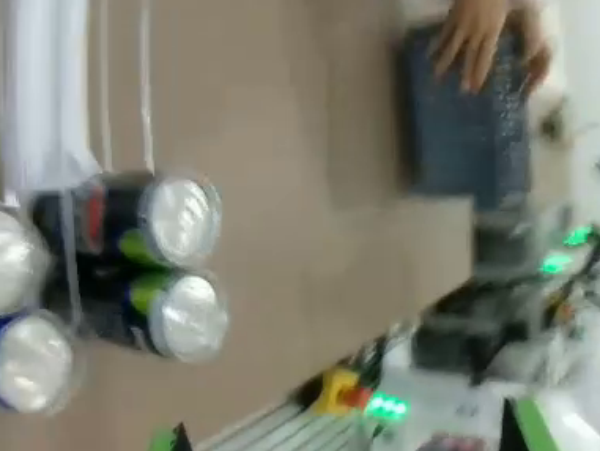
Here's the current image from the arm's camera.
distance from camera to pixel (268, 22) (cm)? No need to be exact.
60
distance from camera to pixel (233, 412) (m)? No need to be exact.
0.57
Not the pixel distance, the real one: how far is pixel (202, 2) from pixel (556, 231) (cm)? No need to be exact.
250
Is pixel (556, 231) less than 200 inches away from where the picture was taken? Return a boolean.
True
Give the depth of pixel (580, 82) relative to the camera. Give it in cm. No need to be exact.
367
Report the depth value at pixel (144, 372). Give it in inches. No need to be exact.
19
